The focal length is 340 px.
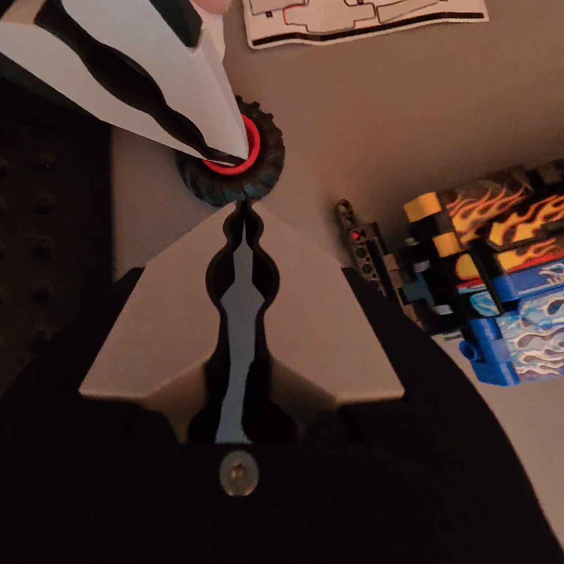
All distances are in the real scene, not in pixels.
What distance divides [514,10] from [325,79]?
0.120 m

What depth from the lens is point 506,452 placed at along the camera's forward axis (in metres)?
0.065

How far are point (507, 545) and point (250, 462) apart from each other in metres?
0.034

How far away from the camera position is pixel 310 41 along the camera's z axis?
187 mm

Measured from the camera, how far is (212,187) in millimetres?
158

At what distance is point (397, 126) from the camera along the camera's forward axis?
190mm

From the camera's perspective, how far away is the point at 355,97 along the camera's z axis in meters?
0.189

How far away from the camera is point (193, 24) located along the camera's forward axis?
0.093 metres

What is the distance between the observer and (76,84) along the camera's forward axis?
0.110 m

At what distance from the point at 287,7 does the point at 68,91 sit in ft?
0.467

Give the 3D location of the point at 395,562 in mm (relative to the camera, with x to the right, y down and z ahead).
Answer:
(13, 33, 49)

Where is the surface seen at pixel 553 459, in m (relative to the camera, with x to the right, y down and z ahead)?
(0.121, 0.077, 0.186)

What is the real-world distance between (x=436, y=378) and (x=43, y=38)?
0.477ft

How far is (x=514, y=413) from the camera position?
0.186 m

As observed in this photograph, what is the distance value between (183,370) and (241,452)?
0.067 ft

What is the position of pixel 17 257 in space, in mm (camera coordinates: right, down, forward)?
(-129, -12, 151)

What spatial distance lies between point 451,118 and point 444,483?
0.641 feet

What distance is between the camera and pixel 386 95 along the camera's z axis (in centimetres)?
19.1
